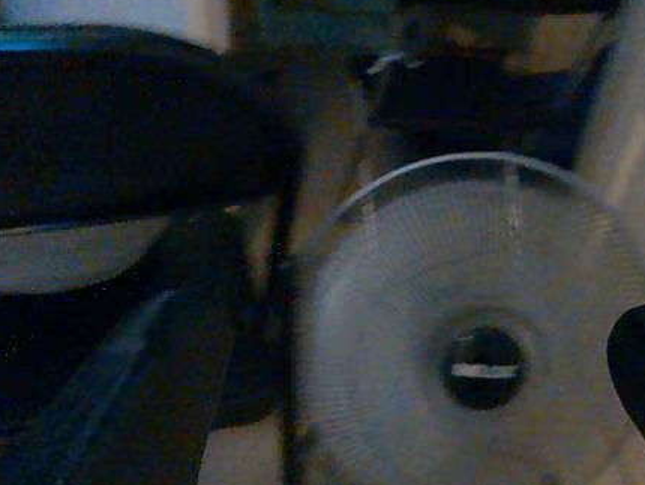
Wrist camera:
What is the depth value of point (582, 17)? I'd estimate 0.943 meters.
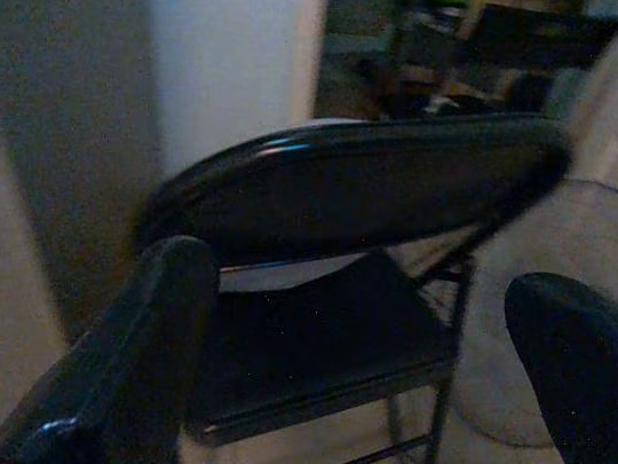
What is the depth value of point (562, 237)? I'd estimate 0.656 meters.
